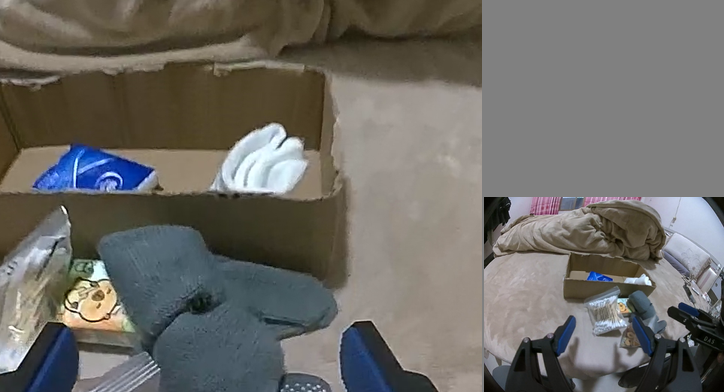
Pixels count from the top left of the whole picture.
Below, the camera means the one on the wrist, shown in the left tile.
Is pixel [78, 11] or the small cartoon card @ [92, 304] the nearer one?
small cartoon card @ [92, 304]
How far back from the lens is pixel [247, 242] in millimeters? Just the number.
239
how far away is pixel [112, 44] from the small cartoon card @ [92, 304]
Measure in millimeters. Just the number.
335
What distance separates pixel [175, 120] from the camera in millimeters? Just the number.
333
